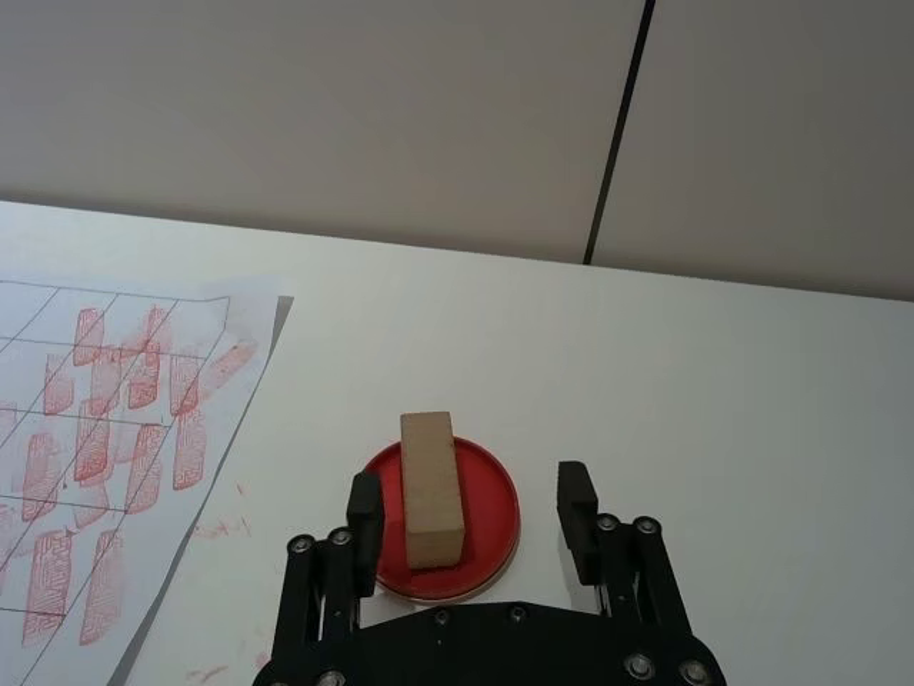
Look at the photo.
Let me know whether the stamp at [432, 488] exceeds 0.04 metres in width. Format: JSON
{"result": false}
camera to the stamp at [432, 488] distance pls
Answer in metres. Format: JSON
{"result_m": 0.199}
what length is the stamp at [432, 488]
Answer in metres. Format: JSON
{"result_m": 0.057}
